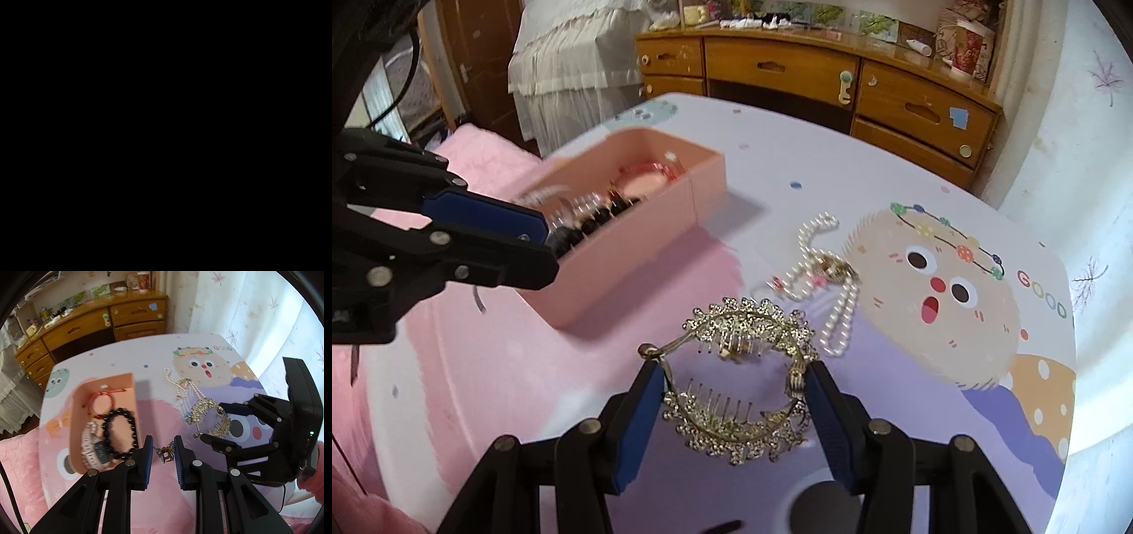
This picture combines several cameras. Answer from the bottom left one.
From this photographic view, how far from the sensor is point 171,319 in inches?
24.64

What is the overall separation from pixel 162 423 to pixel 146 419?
3.1cm

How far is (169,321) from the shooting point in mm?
661

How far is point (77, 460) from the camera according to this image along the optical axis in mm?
168

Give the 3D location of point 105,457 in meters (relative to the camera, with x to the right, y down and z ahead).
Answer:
(-0.097, 0.086, 0.192)

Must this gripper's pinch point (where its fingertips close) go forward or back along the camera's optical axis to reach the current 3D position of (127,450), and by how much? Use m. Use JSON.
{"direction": "forward", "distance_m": 0.077}

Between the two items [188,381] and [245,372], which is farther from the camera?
[245,372]

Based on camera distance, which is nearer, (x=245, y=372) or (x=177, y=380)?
(x=177, y=380)

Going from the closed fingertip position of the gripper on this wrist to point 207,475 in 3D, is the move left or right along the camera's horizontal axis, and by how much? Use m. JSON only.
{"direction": "right", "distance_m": 0.028}

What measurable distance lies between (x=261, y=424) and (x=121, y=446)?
329 mm

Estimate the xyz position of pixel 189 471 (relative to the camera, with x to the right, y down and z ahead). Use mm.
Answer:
(18, 42, 74)

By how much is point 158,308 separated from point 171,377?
0.601 metres

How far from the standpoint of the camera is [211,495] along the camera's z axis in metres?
0.049

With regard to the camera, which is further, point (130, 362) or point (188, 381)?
point (130, 362)

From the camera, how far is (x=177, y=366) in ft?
0.999

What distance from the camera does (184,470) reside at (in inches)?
2.95

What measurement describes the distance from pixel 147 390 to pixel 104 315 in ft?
2.045

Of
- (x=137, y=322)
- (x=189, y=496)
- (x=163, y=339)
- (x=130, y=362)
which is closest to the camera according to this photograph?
(x=189, y=496)

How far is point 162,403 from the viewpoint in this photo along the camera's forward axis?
255 millimetres

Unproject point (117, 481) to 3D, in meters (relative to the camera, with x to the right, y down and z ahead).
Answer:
(-0.025, 0.042, 0.059)

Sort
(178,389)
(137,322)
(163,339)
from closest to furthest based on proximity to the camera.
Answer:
(178,389), (163,339), (137,322)

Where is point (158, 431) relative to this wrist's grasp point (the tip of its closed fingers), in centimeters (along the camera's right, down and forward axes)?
(-0.6, 0.9, 9.7)

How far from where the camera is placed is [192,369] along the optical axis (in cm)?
30.2

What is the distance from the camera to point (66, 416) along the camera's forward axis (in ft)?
0.764

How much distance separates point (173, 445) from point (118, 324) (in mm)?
774

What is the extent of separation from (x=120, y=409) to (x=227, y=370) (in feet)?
0.983

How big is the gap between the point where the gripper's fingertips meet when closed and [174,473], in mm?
103
